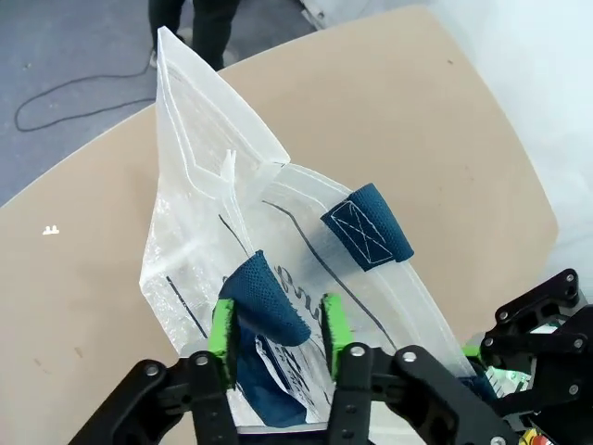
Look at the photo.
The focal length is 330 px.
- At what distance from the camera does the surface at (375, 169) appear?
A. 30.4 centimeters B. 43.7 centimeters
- B
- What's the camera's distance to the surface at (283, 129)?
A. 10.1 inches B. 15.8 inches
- B
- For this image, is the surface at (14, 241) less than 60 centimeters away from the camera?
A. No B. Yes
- B
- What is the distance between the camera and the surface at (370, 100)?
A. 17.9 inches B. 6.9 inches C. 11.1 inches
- A
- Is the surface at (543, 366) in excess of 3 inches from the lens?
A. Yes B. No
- A
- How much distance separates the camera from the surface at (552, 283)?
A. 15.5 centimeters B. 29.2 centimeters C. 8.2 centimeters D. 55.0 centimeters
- A
